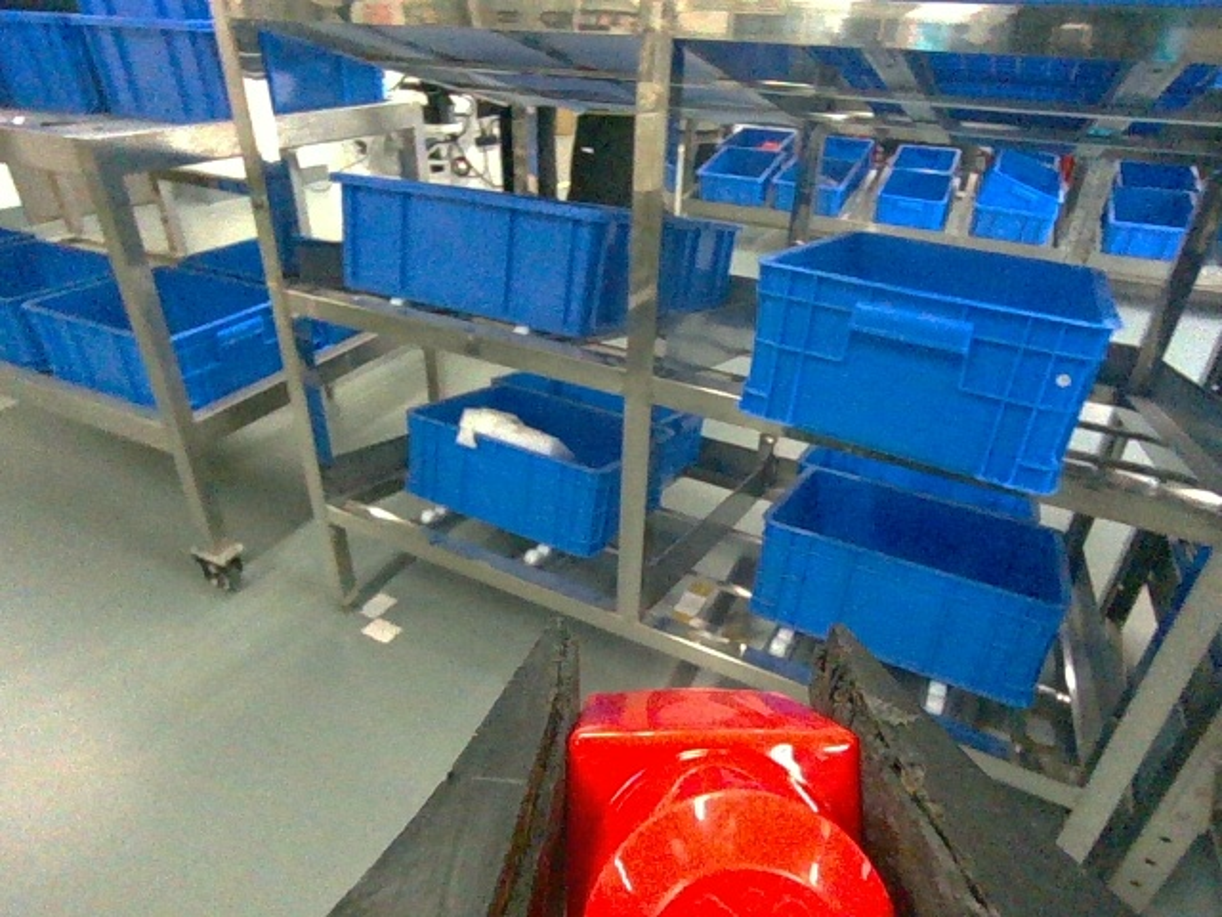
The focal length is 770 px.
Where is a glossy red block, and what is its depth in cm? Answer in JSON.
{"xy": [711, 805], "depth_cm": 7.0}
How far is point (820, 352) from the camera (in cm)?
75.5
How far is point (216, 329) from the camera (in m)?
1.47
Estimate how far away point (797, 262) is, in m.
0.85
